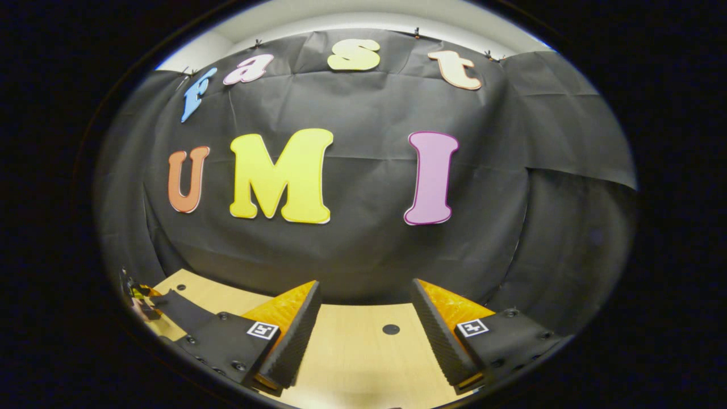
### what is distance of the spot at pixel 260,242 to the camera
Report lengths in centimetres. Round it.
approximately 72 cm

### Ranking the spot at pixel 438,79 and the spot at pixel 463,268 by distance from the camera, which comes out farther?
the spot at pixel 463,268

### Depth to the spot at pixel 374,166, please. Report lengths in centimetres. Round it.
approximately 72 cm

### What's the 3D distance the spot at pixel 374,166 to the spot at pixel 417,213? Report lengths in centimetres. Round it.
approximately 29 cm

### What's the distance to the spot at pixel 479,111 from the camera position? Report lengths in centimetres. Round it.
approximately 68 cm

